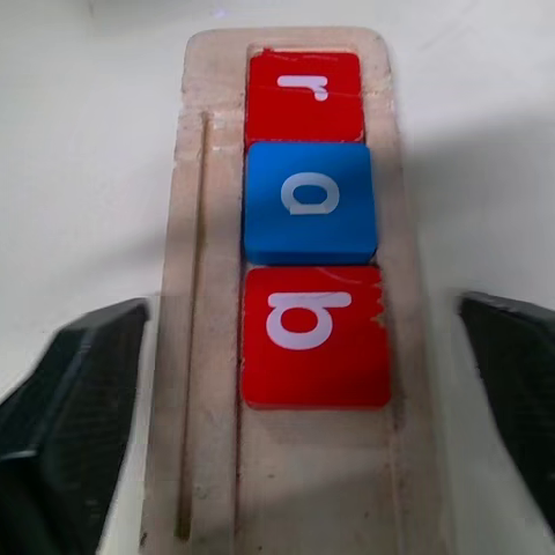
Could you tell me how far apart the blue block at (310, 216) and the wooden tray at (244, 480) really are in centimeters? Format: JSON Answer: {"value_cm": 6.0}
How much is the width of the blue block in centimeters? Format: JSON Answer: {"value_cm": 3.1}
